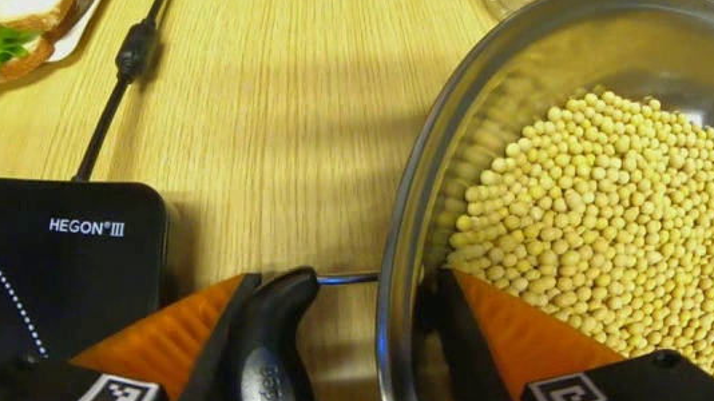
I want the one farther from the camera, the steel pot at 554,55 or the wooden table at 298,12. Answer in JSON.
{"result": "wooden table"}
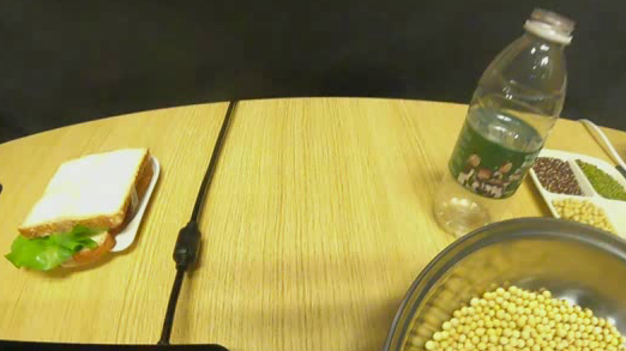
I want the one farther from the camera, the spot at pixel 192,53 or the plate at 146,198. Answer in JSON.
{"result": "spot at pixel 192,53"}
